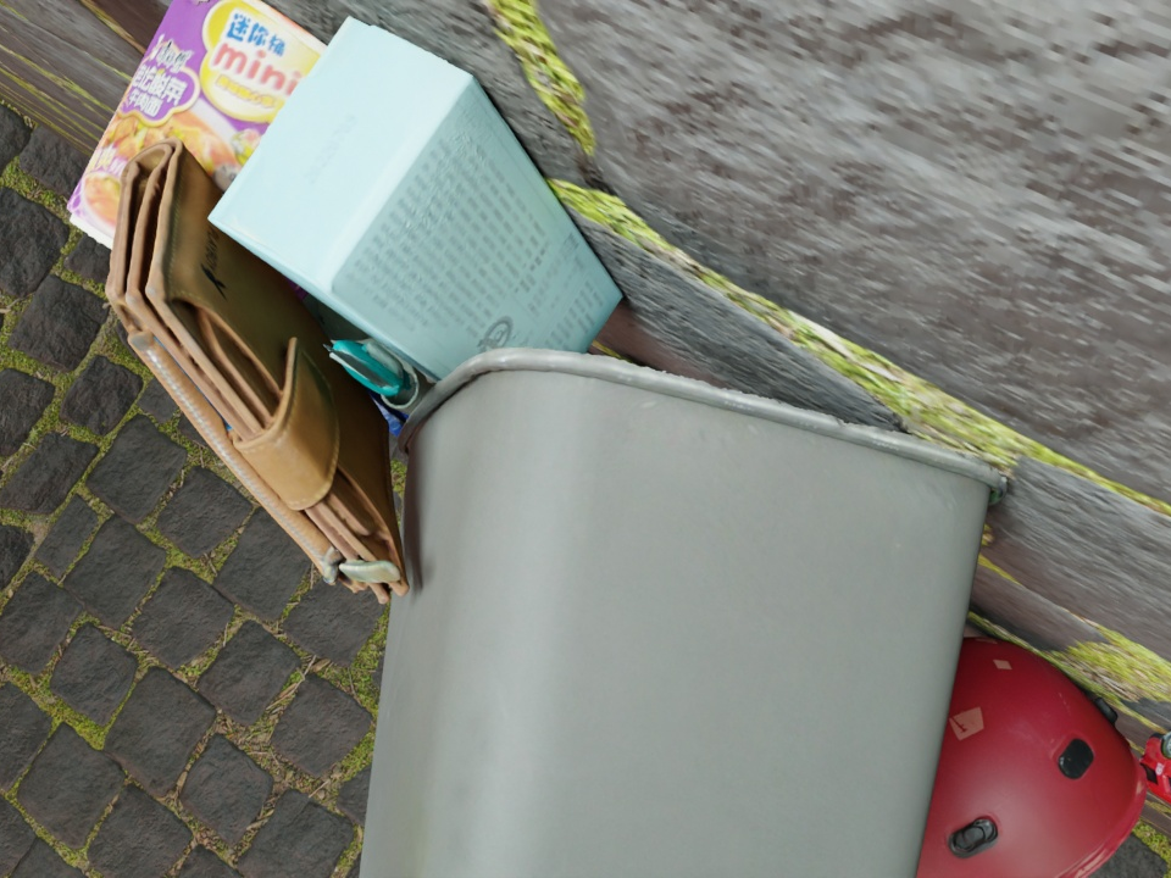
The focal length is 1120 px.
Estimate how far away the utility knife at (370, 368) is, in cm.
36.1
